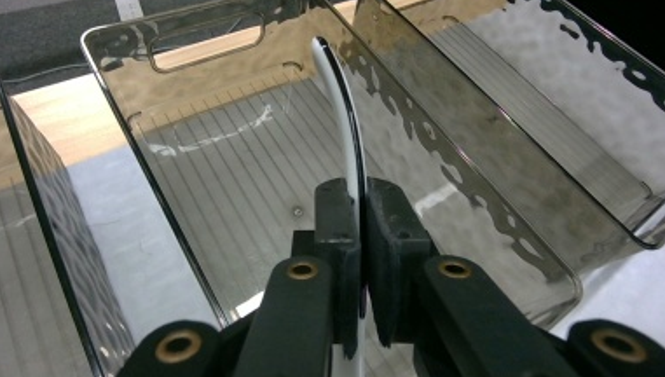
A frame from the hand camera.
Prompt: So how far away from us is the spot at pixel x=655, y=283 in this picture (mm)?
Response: Approximately 284 millimetres.

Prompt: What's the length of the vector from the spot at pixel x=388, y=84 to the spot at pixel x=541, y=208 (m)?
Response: approx 0.126 metres

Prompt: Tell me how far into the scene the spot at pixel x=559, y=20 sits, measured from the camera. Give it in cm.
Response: Somewhere near 32.5 centimetres.

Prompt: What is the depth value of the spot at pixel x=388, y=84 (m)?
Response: 0.243 metres from the camera.

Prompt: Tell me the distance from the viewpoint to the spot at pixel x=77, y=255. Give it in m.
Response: 0.178 metres, roughly.

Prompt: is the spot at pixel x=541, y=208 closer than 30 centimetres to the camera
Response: yes

